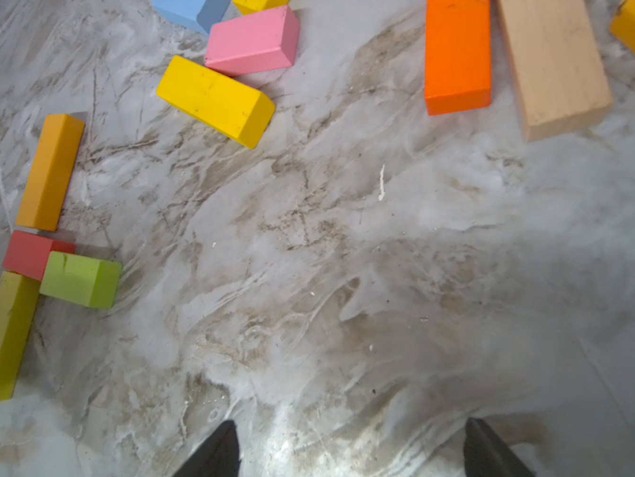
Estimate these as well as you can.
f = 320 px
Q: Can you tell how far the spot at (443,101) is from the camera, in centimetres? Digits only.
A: 14.7
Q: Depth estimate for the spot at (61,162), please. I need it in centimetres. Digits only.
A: 28.9
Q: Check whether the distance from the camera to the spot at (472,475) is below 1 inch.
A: No.
